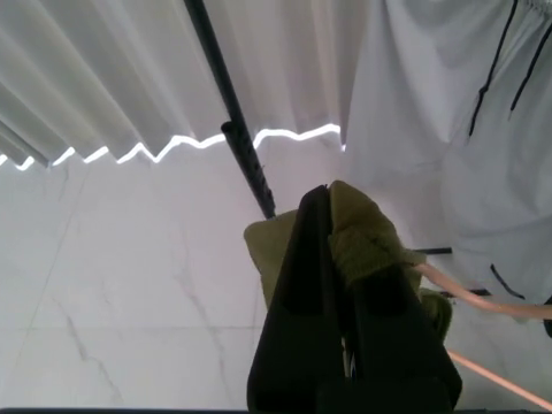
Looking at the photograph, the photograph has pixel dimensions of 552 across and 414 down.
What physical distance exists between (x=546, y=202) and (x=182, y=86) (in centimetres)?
119.1

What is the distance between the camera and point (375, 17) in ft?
1.875

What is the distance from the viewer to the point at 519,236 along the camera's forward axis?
0.684 m

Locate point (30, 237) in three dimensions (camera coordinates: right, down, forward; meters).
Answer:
(-0.970, 0.121, 1.527)

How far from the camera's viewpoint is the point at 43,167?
1.704m

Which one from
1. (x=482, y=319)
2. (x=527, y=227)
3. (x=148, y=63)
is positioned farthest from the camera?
(x=148, y=63)

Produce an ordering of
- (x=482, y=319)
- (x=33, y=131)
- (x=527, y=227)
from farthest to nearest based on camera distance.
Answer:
1. (x=33, y=131)
2. (x=482, y=319)
3. (x=527, y=227)

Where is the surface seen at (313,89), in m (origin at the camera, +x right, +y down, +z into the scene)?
(0.139, -0.428, 1.356)

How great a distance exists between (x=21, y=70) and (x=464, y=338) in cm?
165.2

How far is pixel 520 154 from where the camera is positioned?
525mm

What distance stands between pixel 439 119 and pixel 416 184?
76.9cm

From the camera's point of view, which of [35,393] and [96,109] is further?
[96,109]

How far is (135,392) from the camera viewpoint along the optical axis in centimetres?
115.8

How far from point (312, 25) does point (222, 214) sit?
72.1 cm

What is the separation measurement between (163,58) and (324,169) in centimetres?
68.7

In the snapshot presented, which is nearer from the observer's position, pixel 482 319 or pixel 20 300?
pixel 482 319

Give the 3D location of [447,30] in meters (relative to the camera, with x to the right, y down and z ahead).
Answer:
(0.243, -0.249, 0.511)

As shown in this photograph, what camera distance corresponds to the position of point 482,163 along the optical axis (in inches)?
23.60

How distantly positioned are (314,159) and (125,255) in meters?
0.800

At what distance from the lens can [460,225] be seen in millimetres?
747

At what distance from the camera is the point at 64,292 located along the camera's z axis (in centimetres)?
137.8

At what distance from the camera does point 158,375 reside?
1.172 meters

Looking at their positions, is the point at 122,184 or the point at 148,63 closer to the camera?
the point at 148,63
